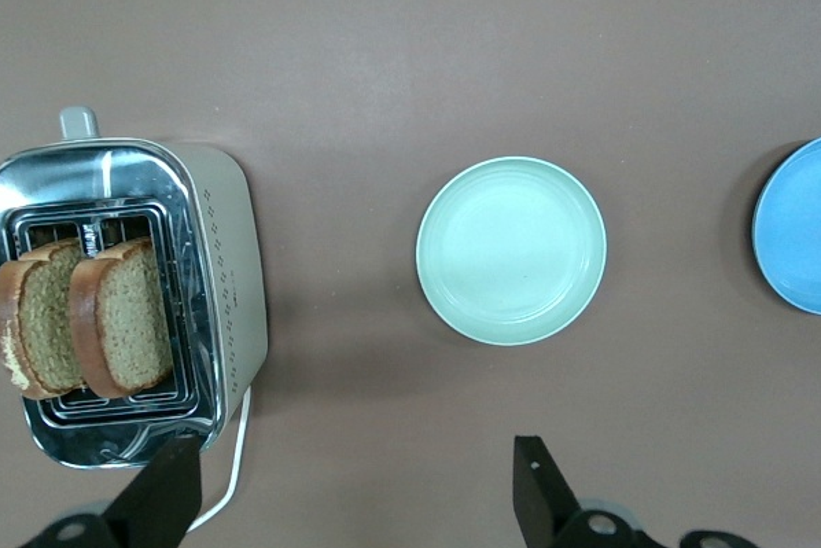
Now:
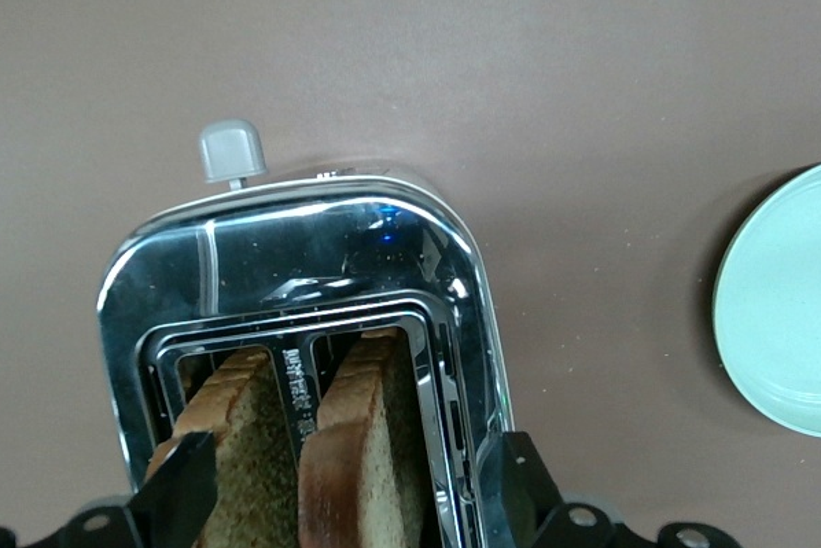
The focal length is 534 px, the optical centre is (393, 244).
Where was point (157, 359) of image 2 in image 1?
[16, 226]
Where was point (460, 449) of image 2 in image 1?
[178, 286]
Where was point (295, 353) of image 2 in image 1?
[90, 226]
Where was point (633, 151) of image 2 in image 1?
[374, 148]
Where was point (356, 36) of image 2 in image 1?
[193, 60]
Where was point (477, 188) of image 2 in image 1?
[270, 166]
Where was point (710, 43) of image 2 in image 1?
[423, 81]
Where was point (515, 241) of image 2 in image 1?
[296, 202]
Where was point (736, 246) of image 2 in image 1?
[435, 214]
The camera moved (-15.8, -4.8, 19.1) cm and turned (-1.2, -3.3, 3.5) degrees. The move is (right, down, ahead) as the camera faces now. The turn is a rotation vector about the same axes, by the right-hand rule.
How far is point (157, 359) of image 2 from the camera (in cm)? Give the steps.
In image 1: (16, 226)
Lens distortion: small
With the camera's turn undone = (16, 226) rotated by (1.2, 3.3, -3.5) degrees = (59, 237)
Parallax in y = 237 − 359 = -122 px
Pixels from centre = 237 − 244 = -7 px
Depth = (focal length × move down − pixels from centre × move ahead) ÷ parallax = (534 × (-4.8) − (-7) × 19.1) ÷ (-122) = (-2563.2 − (-133.7)) ÷ (-122) = -2429.5 ÷ (-122) = 19.9 cm
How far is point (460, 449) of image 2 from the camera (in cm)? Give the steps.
In image 1: (178, 286)
Lens distortion: small
With the camera's turn undone = (178, 286) rotated by (1.2, 3.3, -3.5) degrees = (216, 286)
Parallax in x = 216 − 460 = -244 px
Pixels from centre = 216 − 393 = -177 px
Depth = (focal length × move right − pixels from centre × move ahead) ÷ parallax = (534 × (-15.8) − (-177) × 19.1) ÷ (-244) = (-8437.2 − (-3380.7)) ÷ (-244) = -5056.5 ÷ (-244) = 20.7 cm
